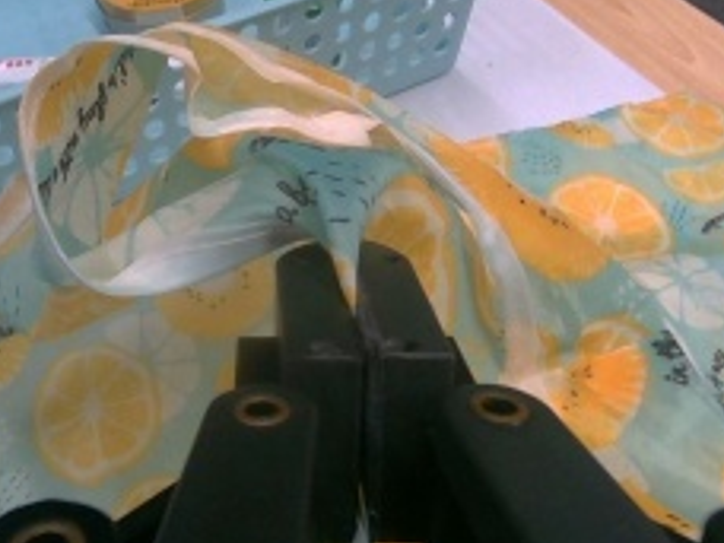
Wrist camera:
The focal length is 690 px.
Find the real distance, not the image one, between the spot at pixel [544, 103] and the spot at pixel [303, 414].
Straight-line distance, the spot at pixel [544, 103] to the spot at pixel [303, 414]: 31.5 centimetres.
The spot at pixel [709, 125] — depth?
The camera is separated from the spot at pixel [709, 125] by 33.7 centimetres.
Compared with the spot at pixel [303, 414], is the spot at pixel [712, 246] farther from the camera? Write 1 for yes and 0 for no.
1
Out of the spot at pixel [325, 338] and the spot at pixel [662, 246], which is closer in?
Between the spot at pixel [325, 338] and the spot at pixel [662, 246], the one more in the foreground is the spot at pixel [325, 338].
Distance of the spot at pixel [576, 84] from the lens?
Relative to the camera, the spot at pixel [576, 84] sits at a depth of 36.5 centimetres.
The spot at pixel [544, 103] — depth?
The spot at pixel [544, 103] has a depth from the camera of 35.5 centimetres.
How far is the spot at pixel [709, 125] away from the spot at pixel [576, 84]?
Between the spot at pixel [709, 125] and the spot at pixel [576, 84], the distance is 6.4 centimetres.
